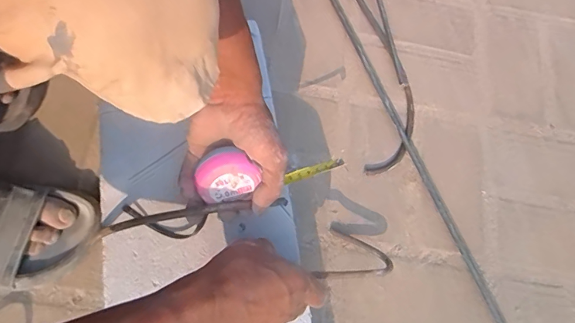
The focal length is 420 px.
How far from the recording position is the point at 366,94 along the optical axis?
62.3 cm

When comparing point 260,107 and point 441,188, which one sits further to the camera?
point 441,188

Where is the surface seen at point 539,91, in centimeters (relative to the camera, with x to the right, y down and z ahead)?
(38.7, -10.7, 65.1)

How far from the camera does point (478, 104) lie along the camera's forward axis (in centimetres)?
64.2

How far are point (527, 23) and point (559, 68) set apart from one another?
9.0 centimetres

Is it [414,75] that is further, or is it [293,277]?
[414,75]

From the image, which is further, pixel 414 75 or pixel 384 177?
pixel 414 75

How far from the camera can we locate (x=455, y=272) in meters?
0.543

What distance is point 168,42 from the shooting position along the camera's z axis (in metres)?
0.234

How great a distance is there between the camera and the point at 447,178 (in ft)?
1.959

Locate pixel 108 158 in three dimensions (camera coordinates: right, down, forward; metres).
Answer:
(-0.198, -0.003, 0.471)

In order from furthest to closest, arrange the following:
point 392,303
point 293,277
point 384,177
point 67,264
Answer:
point 384,177
point 392,303
point 67,264
point 293,277

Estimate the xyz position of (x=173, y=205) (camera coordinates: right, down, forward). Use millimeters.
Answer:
(-127, 49, 472)

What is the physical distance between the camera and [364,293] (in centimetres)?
53.0

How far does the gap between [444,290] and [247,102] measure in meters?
0.351

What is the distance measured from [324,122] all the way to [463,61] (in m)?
0.253

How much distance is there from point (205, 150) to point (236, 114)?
0.063 metres

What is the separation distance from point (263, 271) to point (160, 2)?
225mm

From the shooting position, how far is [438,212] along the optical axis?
22.32 inches

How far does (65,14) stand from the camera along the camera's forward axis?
0.205 meters

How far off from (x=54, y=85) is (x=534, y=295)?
69.2 centimetres

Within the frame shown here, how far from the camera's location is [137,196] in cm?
46.8

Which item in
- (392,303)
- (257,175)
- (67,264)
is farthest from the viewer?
(392,303)
